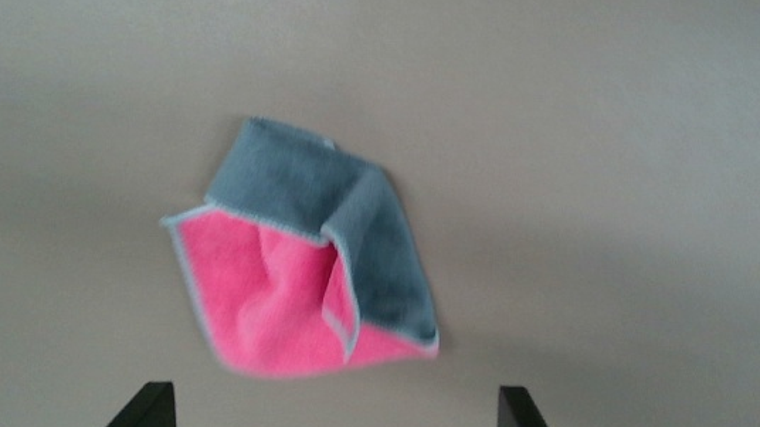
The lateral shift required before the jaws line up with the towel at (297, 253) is 3.9 cm to the left.
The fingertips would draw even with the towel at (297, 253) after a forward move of 18.8 cm.
